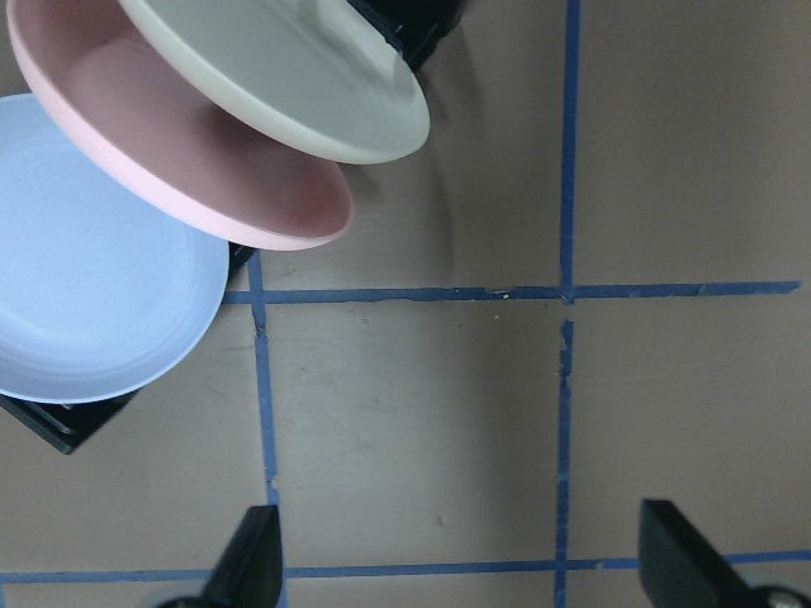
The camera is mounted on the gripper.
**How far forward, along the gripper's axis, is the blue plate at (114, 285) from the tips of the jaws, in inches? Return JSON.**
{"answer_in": 10.4}

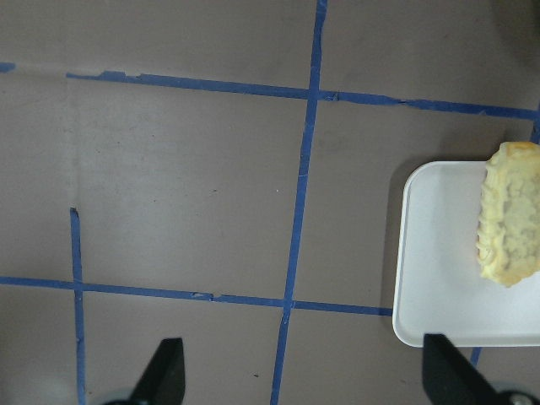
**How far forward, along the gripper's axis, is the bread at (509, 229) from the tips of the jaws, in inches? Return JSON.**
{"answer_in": 9.2}

